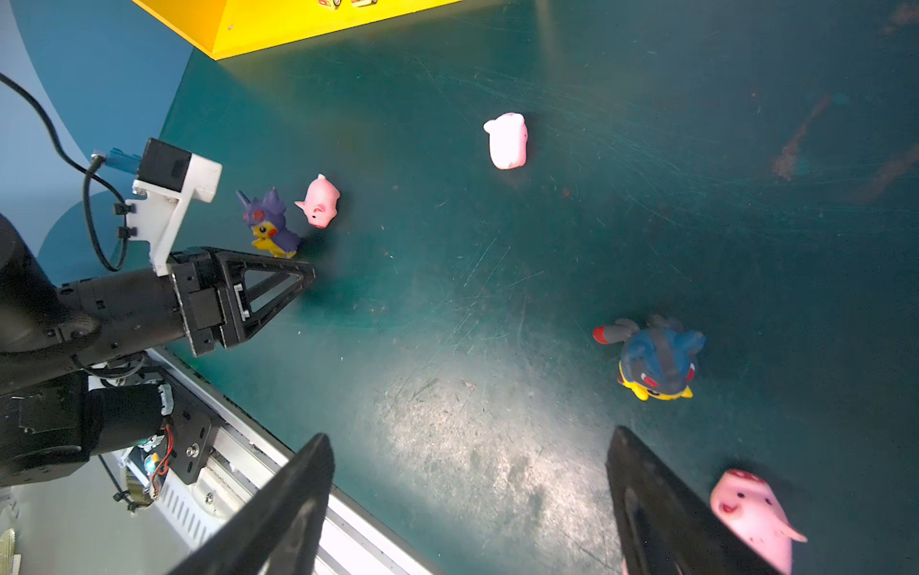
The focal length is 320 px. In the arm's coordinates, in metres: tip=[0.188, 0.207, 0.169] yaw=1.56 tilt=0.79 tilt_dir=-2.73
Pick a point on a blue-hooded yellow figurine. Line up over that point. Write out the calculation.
Blue-hooded yellow figurine: pixel (658, 364)
Where the gripper would land: (540, 388)
Offset right in the image ≈ 0.070 m
Offset up in the image ≈ 0.020 m
Image right, in the arm's axes = (cos(yaw), sin(yaw)) = (cos(1.56), sin(1.56)) = (0.011, 1.000)
Image up, in the arm's axes = (-sin(yaw), cos(yaw)) = (-1.000, 0.011)
Move = offset right × image right + offset up × image up = 0.070 × (0.011, 1.000) + 0.020 × (-1.000, 0.011) = (-0.019, 0.070) m
Target = tip + move = (0.188, 0.207) + (-0.019, 0.070) = (0.169, 0.277) m
Length of the move = √((-0.019)² + 0.070²) = 0.073 m
Lined up to begin with (within 0.02 m)? 0.073 ≥ 0.02, so no
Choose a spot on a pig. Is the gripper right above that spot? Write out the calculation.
Pig: pixel (320, 200)
Where the gripper would land: (540, 388)
Offset right in the image ≈ -0.208 m
Offset up in the image ≈ 0.166 m
Image right, in the arm's axes = (cos(yaw), sin(yaw)) = (cos(1.56), sin(1.56)) = (0.011, 1.000)
Image up, in the arm's axes = (-sin(yaw), cos(yaw)) = (-1.000, 0.011)
Move = offset right × image right + offset up × image up = -0.208 × (0.011, 1.000) + 0.166 × (-1.000, 0.011) = (-0.168, -0.206) m
Target = tip + move = (0.188, 0.207) + (-0.168, -0.206) = (0.020, 0.001) m
Length of the move = √((-0.168)² + (-0.206)²) = 0.266 m
Lined up (within 0.02 m)? 0.266 ≥ 0.02, so no
